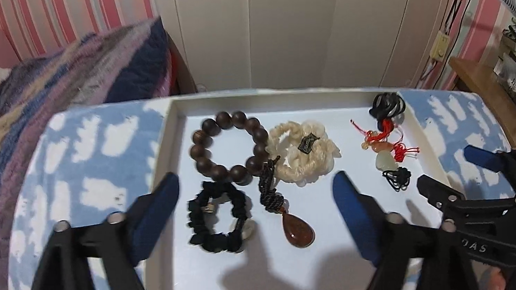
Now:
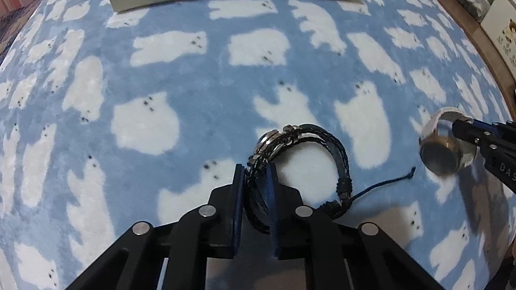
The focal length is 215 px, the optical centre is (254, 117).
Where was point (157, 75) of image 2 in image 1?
out of view
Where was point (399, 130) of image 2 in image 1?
out of view
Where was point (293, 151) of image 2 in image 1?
out of view
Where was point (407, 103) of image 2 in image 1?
out of view
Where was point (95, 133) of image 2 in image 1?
out of view
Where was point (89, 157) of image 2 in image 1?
out of view
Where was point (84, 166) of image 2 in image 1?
out of view
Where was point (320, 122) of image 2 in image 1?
out of view
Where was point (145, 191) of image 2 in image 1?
out of view
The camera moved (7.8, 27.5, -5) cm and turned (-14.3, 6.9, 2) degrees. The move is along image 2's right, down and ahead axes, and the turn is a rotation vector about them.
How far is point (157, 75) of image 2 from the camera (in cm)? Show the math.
In image 1: out of view, so can't triangulate
Depth ≈ 16.6 cm
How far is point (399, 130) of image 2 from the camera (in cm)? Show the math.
In image 1: out of view, so can't triangulate
Depth ≈ 16.0 cm
